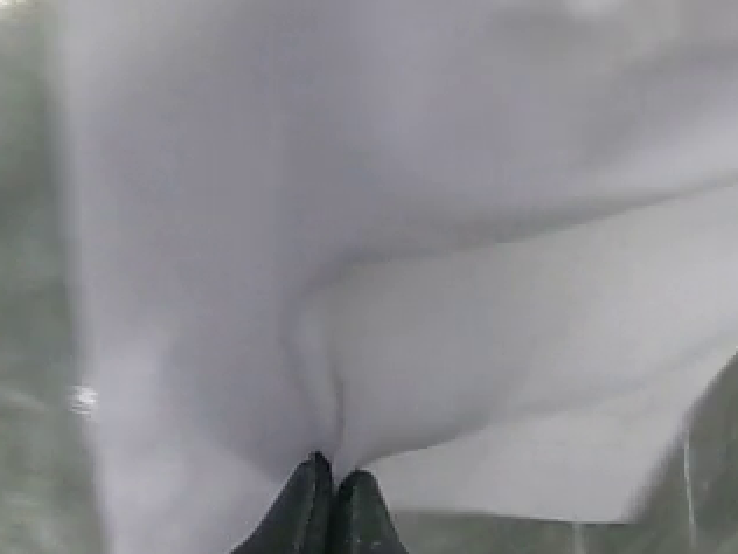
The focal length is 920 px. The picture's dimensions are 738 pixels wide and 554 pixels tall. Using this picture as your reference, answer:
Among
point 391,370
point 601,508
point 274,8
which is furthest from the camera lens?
point 601,508

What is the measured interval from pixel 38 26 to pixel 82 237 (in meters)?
0.04

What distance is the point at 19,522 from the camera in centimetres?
19.0

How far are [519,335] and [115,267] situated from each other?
83 mm

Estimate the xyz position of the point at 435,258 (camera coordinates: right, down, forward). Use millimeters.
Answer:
(14, -3, 189)

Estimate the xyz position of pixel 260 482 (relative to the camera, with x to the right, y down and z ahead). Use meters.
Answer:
(-0.023, 0.045, 0.195)

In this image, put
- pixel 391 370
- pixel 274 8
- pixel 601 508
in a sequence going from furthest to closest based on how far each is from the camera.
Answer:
pixel 601 508 → pixel 391 370 → pixel 274 8

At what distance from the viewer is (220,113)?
17.0 cm

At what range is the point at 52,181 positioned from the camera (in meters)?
0.17

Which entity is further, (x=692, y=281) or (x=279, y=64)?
(x=692, y=281)

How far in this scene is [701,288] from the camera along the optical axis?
196 mm

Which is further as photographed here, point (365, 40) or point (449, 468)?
point (449, 468)

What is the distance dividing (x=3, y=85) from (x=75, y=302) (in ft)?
0.14

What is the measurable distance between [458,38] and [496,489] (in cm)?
10.1

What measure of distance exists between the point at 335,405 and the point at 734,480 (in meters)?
0.10

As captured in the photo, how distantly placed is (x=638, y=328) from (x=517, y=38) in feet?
0.22

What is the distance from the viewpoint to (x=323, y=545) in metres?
0.10

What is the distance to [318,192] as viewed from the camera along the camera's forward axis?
0.18 m

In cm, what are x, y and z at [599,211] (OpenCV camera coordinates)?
(4.7, -1.3, 18.8)

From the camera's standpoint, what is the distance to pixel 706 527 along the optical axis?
225mm

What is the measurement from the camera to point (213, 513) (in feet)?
0.64

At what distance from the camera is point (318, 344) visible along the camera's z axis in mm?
188
